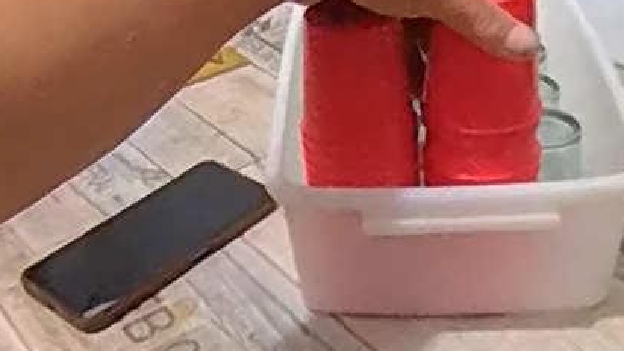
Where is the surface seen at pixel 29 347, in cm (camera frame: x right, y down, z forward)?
(-16.6, 10.1, 50.7)

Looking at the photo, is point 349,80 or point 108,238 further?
point 108,238

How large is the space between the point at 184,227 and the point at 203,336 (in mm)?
98

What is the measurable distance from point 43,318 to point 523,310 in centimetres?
29.0

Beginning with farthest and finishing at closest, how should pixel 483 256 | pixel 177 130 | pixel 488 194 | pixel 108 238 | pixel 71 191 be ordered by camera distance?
pixel 177 130 > pixel 71 191 > pixel 108 238 > pixel 483 256 > pixel 488 194

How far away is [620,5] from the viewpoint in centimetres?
72.5

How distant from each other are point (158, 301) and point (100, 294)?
37 millimetres

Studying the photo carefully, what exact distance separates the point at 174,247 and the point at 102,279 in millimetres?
51

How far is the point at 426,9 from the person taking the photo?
386mm

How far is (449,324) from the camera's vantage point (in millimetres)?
493

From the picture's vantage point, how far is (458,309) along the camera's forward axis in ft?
1.634

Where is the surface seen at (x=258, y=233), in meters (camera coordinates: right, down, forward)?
(-0.037, 0.040, 0.581)

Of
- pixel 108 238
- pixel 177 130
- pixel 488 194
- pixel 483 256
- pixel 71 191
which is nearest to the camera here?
pixel 488 194

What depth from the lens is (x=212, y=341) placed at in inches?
19.62

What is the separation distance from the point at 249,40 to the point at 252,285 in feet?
1.202

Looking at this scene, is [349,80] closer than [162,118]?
Yes

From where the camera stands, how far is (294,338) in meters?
0.497

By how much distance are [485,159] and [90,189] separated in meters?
0.319

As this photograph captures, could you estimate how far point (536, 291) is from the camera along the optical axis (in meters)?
0.490

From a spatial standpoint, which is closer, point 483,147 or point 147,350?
point 483,147

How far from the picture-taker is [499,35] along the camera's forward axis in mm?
387

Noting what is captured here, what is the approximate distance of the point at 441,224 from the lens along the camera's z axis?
44.0cm

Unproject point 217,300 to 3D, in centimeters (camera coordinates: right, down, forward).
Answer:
(-5.9, 7.8, 52.9)
